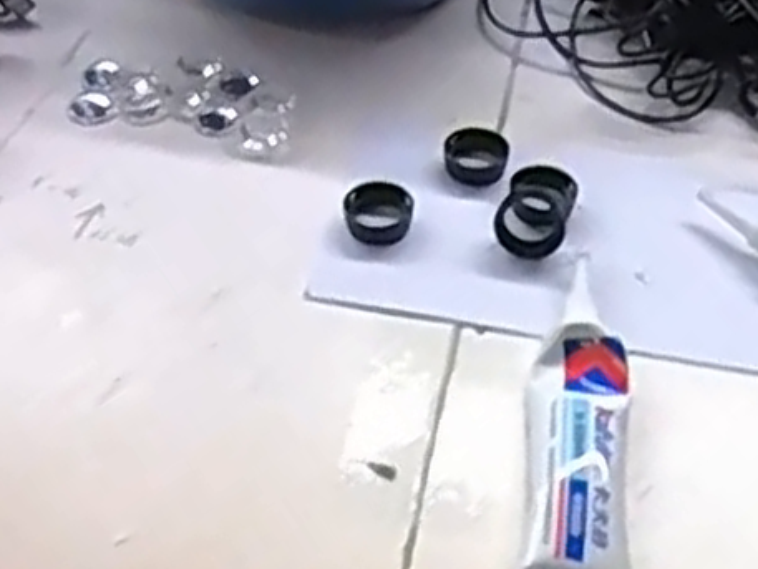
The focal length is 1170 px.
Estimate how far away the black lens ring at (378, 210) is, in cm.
48.9
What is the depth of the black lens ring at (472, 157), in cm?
52.0
